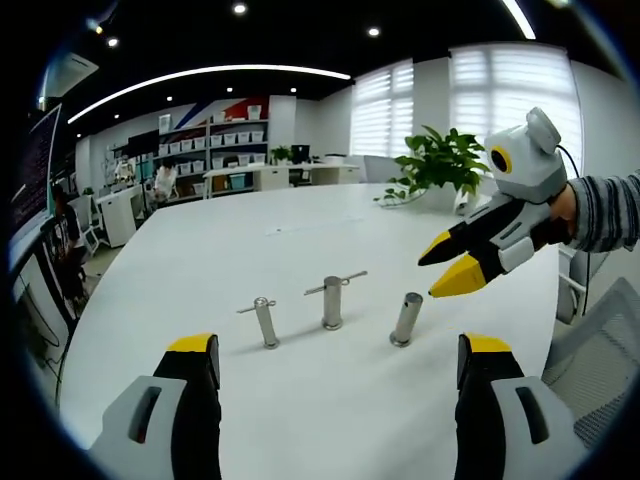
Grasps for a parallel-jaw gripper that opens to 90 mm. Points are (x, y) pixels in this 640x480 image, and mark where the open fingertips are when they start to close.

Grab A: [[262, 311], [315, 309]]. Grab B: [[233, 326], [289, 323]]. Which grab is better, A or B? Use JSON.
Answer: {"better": "B", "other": "slips"}

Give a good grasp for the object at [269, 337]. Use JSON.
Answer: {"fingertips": [[225, 326], [297, 320]]}

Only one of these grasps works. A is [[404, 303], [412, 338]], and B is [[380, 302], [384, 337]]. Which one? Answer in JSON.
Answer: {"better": "A", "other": "misses"}

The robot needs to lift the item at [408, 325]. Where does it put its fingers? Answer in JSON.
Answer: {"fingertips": [[397, 311], [417, 326]]}

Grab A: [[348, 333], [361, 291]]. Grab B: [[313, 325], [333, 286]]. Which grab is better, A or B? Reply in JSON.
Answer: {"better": "B", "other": "misses"}

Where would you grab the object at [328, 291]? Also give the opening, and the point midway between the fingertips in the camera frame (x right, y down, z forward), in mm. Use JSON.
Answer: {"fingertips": [[317, 295], [349, 307]], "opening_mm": 41, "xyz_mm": [-1, 65, 237]}

